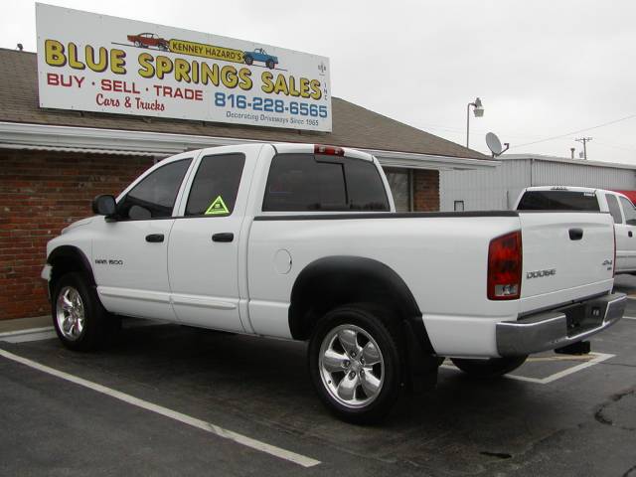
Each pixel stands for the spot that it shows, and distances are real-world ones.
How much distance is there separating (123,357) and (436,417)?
11.5ft

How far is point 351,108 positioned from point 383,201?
9805 millimetres

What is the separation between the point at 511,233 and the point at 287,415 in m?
2.15

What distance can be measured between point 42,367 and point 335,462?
3605 mm

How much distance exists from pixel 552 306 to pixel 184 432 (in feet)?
8.50

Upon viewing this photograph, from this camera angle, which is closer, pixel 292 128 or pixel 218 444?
pixel 218 444

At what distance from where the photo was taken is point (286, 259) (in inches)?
189

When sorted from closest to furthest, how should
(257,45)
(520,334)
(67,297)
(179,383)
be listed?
(520,334) → (179,383) → (67,297) → (257,45)

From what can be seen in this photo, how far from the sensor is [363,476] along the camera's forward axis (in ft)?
12.1

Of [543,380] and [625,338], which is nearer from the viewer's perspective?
[543,380]

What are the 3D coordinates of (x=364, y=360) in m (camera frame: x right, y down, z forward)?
(0.32, 0.84, 4.49)

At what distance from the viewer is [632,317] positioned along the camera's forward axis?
30.4 ft

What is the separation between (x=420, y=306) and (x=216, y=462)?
158 cm

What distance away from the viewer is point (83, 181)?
29.6ft

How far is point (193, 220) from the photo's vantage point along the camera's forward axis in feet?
18.3

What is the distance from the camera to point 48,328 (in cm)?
770

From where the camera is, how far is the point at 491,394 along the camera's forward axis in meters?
5.42

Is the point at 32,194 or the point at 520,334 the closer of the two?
the point at 520,334

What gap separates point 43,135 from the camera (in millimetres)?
7871

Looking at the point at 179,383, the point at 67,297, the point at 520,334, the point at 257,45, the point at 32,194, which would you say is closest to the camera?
the point at 520,334

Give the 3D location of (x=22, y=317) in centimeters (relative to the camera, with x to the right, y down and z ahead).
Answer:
(-386, 103, 853)

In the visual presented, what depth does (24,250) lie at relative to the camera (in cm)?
851

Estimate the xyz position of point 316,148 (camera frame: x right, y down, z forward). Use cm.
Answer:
(-1, -79, 571)
